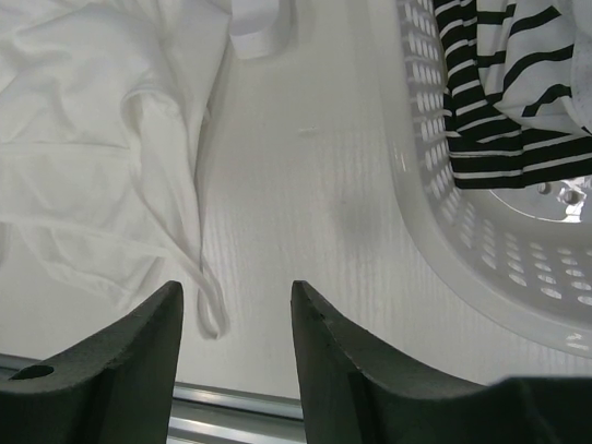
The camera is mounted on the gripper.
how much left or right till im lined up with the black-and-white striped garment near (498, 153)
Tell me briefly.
Estimate: 11.8 centimeters to the right.
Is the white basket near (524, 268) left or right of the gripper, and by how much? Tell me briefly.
From here, 11.6 centimeters to the right.
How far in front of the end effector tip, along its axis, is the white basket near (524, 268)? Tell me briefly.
Something like 1.6 centimeters.
